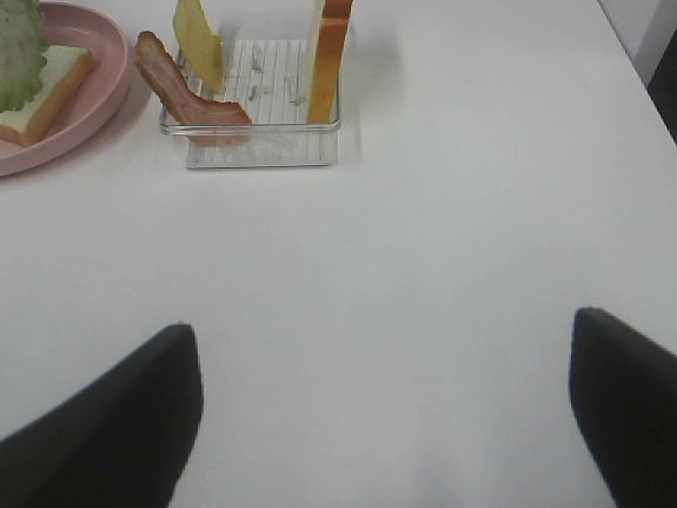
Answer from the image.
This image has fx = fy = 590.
Which half, top or bottom, does the bacon strip occupy after the frame is given a three-quarter turn anticlockwise?
top
To grab the bacon strip, should the gripper move toward the right or left side of the image?
left
